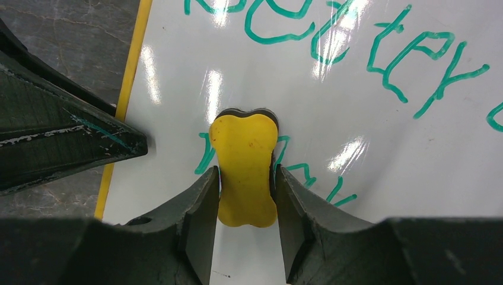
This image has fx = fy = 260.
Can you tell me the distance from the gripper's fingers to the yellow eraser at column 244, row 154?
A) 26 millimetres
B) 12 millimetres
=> B)
